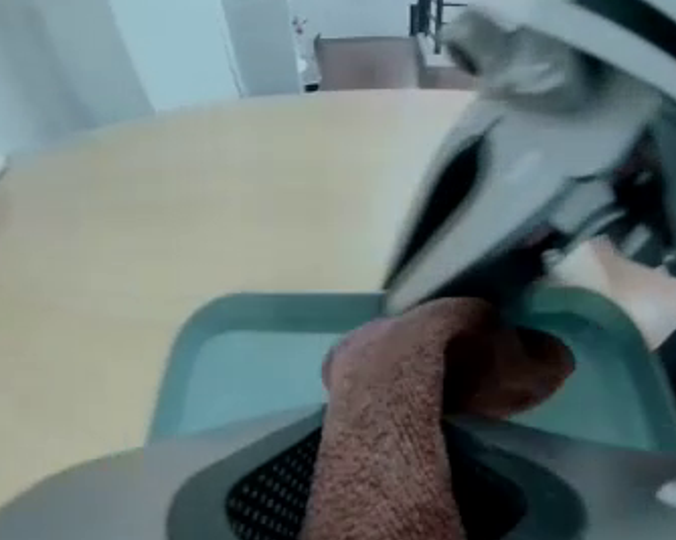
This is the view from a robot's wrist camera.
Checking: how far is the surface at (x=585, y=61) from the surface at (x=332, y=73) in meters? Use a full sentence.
The estimated distance from the surface at (x=332, y=73) to the surface at (x=585, y=61) is 2.827m.

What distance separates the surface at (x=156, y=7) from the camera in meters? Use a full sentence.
The photo places the surface at (x=156, y=7) at a depth of 0.630m.

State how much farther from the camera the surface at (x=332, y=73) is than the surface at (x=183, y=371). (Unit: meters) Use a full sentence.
The surface at (x=332, y=73) is more remote from the camera than the surface at (x=183, y=371) by 2.208m.

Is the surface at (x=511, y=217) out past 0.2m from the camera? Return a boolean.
False

